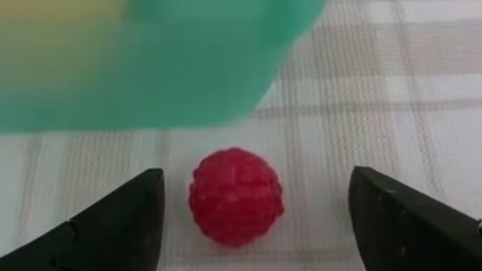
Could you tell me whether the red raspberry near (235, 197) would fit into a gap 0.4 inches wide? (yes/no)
no

